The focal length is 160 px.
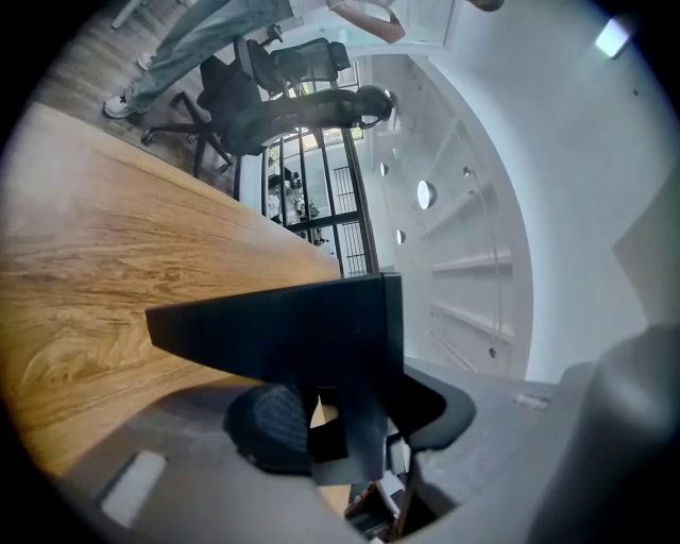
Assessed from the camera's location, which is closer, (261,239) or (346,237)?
(261,239)

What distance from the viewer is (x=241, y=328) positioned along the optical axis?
0.07 m

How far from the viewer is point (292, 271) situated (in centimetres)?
36.9

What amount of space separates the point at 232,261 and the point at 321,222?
2.978ft

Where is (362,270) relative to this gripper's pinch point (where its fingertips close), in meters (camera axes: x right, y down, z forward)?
(0.714, -0.219, 5.746)

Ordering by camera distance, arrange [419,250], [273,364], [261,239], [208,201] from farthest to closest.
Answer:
[419,250], [261,239], [208,201], [273,364]

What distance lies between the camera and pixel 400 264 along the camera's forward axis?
544.3 centimetres

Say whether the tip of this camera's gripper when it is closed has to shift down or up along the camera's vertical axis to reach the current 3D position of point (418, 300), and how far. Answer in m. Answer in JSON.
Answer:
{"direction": "down", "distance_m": 0.851}

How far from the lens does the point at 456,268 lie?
12.886 feet

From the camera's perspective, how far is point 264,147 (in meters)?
0.70

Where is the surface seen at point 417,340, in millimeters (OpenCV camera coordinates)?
(2767, 2465, 5483)

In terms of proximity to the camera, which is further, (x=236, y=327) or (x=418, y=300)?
(x=418, y=300)

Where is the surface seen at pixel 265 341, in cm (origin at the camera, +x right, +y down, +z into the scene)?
(-3.9, 3.3, 7.2)

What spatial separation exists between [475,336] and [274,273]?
4788 mm

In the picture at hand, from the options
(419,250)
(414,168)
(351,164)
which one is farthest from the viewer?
(419,250)

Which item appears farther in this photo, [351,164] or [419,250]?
[419,250]

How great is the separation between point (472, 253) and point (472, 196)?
1307mm

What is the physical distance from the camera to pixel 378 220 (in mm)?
5437

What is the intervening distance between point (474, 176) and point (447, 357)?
4874 mm

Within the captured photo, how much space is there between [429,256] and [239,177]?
5.62m

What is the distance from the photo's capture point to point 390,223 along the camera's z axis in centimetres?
536.0

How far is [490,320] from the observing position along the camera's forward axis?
2759mm

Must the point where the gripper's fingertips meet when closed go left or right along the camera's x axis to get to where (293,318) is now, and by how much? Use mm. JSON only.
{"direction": "left", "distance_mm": 30}

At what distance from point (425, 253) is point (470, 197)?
2672 mm

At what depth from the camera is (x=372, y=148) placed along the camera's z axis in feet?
14.70

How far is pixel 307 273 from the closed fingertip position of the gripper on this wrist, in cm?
36.9

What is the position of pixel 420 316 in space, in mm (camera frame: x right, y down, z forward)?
(2798, 1499, 5430)
